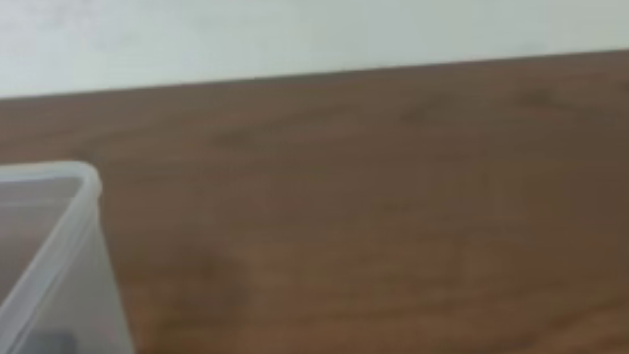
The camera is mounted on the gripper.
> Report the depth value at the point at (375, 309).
369mm
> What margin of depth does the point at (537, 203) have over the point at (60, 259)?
129mm
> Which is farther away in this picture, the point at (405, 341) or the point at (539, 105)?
the point at (539, 105)
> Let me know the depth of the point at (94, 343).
346mm
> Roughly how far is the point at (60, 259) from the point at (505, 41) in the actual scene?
413mm
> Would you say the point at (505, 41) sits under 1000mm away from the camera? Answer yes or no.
yes
